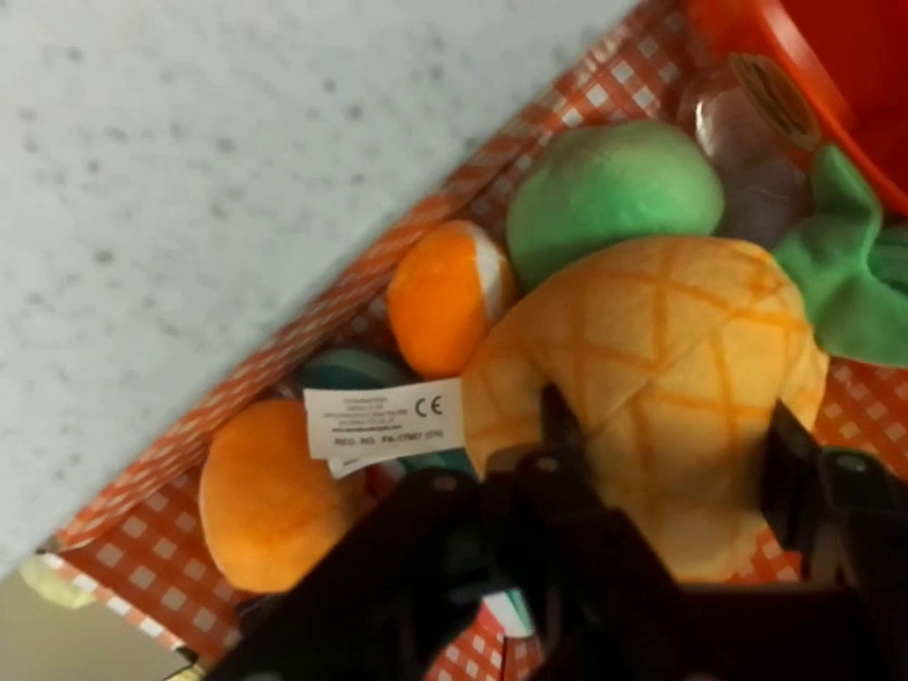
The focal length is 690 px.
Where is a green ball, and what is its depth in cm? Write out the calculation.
Location: (621, 185)
Opposite edges: (507, 223), (707, 161)
Size in the image = √((707 − 507)² + (223 − 161)²) = 209 px
Physical size ≈ 5.8 cm
Distance = focal length × physical size / size in the image = 690 × 5.8 / 209 = 19.1 cm
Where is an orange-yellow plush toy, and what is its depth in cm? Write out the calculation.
Location: (277, 509)
Opposite edges: (208, 546), (315, 459)
Size in the image = √((315 − 208)² + (546 − 459)²) = 138 px
Physical size ≈ 3.6 cm
Distance = focal length × physical size / size in the image = 690 × 3.6 / 138 = 18.0 cm
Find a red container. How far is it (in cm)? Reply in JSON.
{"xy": [865, 78], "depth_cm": 17.4}
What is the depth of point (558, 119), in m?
0.225
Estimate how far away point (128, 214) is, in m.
0.084
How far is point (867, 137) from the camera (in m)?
0.179
